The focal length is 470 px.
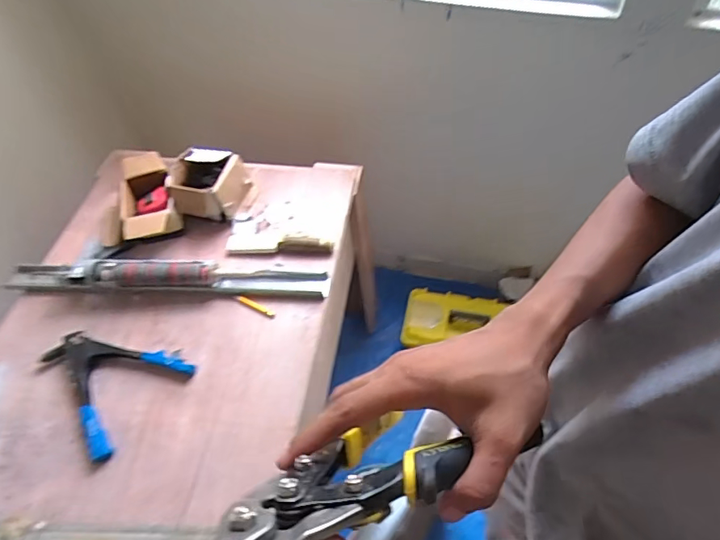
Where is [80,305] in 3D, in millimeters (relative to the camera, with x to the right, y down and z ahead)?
(-550, 70, 995)

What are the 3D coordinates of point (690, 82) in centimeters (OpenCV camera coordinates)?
(77.6, -44.0, 104.9)

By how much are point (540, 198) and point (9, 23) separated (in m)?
1.61

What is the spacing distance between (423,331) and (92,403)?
90.3 centimetres

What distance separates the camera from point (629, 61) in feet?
3.18

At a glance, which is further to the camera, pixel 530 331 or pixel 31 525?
pixel 31 525

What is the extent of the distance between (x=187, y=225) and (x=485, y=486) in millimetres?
943

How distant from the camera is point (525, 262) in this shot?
5.233 feet

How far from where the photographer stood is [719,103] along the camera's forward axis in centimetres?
29.6

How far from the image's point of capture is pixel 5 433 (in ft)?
2.81

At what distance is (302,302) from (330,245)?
145mm

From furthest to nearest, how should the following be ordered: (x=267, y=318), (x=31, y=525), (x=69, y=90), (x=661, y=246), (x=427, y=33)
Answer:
(x=69, y=90), (x=427, y=33), (x=267, y=318), (x=31, y=525), (x=661, y=246)

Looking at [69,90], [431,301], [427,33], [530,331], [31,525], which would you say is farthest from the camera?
[69,90]

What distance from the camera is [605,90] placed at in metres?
1.07

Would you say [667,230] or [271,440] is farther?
[271,440]

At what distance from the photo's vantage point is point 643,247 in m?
0.34

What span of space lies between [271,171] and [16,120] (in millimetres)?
1095

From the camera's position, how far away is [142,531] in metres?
0.71

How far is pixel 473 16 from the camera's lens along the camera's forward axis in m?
0.97

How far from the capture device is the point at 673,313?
0.920ft

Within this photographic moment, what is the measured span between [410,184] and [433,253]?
286mm

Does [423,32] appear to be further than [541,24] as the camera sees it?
Yes

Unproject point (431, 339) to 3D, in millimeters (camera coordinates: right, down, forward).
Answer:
(225, 219, 1471)
